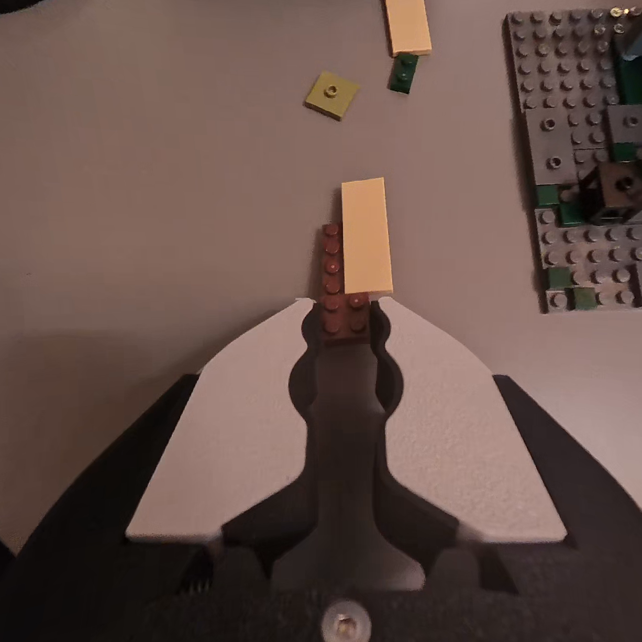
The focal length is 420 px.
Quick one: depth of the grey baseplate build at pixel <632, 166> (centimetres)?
Looks like 14.1 cm.
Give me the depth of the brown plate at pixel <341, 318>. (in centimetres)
It's roughly 13.8 cm from the lens.
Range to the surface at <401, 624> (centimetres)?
Close to 4.8 cm.
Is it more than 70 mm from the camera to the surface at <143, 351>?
Yep.
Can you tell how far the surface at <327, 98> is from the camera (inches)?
It's about 6.7 in away.
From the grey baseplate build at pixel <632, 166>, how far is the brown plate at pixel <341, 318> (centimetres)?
Close to 11.4 cm.
